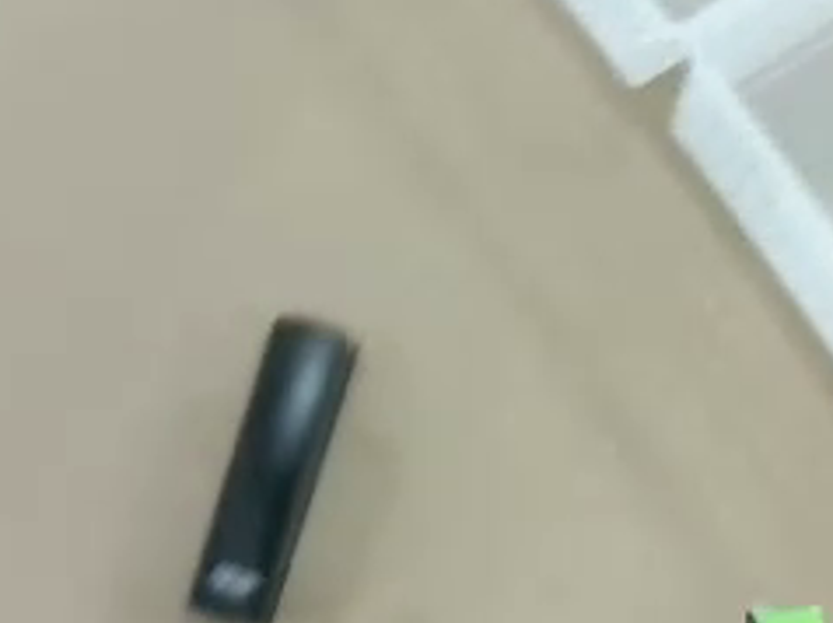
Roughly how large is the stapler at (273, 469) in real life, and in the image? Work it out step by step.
Physical span: about 11.1 cm
Edge pixels: (226, 620), (320, 323)
Apparent span = sqrt((320 - 226)^2 + (620 - 323)^2) = 312 px
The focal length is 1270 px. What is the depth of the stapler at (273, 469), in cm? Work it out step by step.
Distance from the camera = focal length * physical span / apparent span = 1270 * 11.1 / 312 = 45.2 cm
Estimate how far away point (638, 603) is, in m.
0.476
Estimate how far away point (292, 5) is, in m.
0.537
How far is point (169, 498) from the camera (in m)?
0.489
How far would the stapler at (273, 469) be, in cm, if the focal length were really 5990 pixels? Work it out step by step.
Distance from the camera = focal length * physical span / apparent span = 5990 * 11.1 / 312 = 213.1 cm
